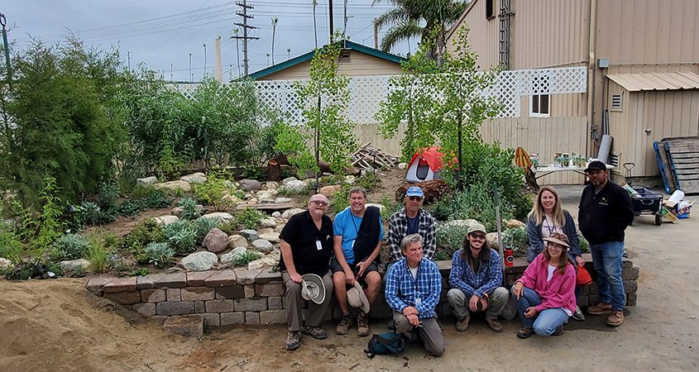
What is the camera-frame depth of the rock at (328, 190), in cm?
761.7
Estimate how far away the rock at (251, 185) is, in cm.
839.1
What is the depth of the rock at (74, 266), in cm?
476.2
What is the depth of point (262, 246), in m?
5.434
